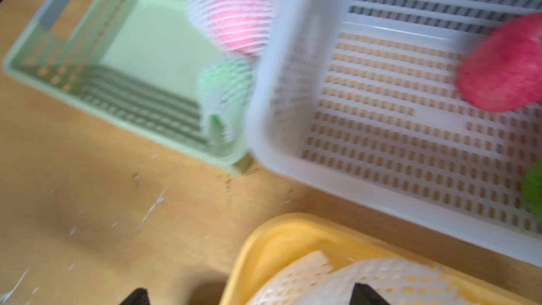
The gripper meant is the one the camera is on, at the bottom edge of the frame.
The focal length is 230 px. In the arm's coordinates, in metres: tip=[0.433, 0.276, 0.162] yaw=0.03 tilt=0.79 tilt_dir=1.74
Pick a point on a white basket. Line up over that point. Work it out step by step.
White basket: at (361, 122)
Spot straight below the gripper: (266, 269)
Gap right in the image ≈ 0.110 m
Gap up in the image ≈ 0.147 m
Image right, in the arm's axes = (cos(yaw), sin(yaw)) = (cos(0.03), sin(0.03)) = (1.000, 0.030)
Image up, in the arm's axes = (-sin(yaw), cos(yaw)) = (-0.030, 1.000)
Move = gap right · image right + gap up · image up = 0.110 · (1.000, 0.030) + 0.147 · (-0.030, 1.000) = (0.106, 0.150) m
Target = tip + move = (0.433, 0.276) + (0.106, 0.150) = (0.539, 0.426) m
Length of the move = √(0.106² + 0.150²) = 0.184 m
Lined up already (within 0.02 m)? 0.184 ≥ 0.02, so no
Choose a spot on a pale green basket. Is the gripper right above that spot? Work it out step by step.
Pale green basket: at (127, 65)
Spot straight below the gripper: (266, 269)
Gap right in the image ≈ -0.196 m
Gap up in the image ≈ 0.250 m
Image right, in the arm's axes = (cos(yaw), sin(yaw)) = (cos(0.03), sin(0.03)) = (1.000, 0.030)
Image up, in the arm's axes = (-sin(yaw), cos(yaw)) = (-0.030, 1.000)
Move = gap right · image right + gap up · image up = -0.196 · (1.000, 0.030) + 0.250 · (-0.030, 1.000) = (-0.204, 0.244) m
Target = tip + move = (0.433, 0.276) + (-0.204, 0.244) = (0.229, 0.520) m
Length of the move = √((-0.204)² + 0.244²) = 0.318 m
Lined up (within 0.02 m)? 0.318 ≥ 0.02, so no
